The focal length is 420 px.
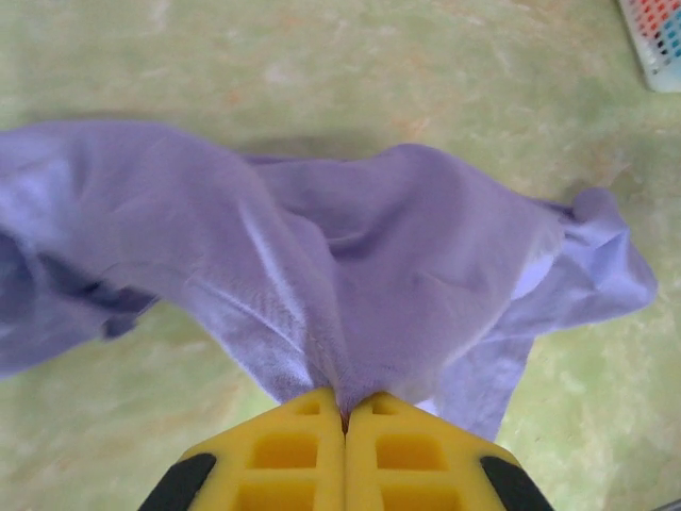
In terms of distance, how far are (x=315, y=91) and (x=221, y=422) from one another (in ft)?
0.855

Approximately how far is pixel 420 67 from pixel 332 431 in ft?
1.237

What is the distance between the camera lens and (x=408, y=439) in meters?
0.071

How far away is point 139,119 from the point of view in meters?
0.299

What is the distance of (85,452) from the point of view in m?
0.244

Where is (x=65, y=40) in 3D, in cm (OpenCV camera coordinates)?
(-19.7, -15.4, 29.7)

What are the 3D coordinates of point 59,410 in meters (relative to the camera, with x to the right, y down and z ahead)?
(-0.167, 0.092, 0.245)

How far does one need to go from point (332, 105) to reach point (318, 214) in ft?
0.397

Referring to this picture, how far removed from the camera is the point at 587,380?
13.87 inches

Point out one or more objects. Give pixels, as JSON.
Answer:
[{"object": "lavender t-shirt", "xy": [372, 277]}]

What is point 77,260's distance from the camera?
0.226 m

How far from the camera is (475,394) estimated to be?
12.53 inches

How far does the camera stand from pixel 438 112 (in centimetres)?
37.4

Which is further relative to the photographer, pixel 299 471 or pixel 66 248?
pixel 66 248

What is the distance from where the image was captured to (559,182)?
1.296ft

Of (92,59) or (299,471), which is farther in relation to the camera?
(92,59)

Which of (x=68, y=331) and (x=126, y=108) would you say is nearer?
(x=68, y=331)

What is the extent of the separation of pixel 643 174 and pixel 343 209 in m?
0.355
